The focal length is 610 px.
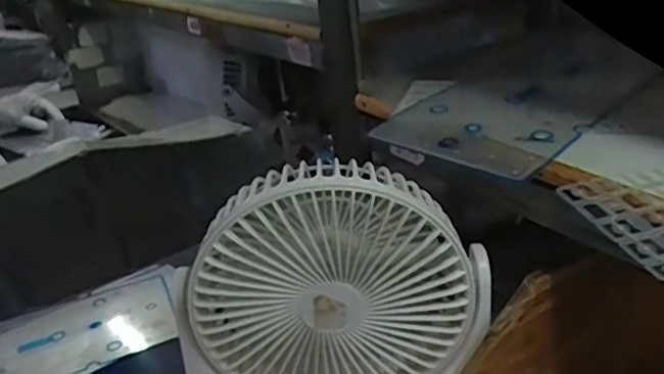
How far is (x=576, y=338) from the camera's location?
39.7 centimetres

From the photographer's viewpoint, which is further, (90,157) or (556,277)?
(90,157)

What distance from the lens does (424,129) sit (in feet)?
1.22

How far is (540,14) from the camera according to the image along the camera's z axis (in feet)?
2.04

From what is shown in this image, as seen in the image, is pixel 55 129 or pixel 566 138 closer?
pixel 566 138

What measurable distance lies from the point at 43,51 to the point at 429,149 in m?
1.36

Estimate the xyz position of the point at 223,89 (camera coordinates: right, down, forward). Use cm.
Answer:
(-15.7, -14.1, 88.3)

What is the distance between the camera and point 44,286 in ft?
2.25

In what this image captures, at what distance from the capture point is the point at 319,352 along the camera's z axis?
379 mm

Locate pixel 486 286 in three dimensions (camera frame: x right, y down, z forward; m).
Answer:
(0.094, 0.060, 0.370)

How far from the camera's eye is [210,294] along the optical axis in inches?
13.92

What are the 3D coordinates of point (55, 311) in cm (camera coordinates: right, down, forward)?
(-25.0, 11.2, 55.4)

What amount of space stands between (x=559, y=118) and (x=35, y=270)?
56.5cm

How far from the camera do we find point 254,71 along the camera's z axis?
93.8cm

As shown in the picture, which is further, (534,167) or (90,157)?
(90,157)

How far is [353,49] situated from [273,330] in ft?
0.70

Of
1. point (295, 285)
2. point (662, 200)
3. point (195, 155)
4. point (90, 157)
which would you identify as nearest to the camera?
point (662, 200)

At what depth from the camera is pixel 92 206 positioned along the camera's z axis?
0.68m

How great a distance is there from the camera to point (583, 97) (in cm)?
38.4

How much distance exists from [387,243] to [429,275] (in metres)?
0.05

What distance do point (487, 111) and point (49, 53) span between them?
1377 millimetres

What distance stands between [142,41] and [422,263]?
1.08 m

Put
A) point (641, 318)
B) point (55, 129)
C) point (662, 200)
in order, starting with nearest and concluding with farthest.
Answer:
point (662, 200) → point (641, 318) → point (55, 129)
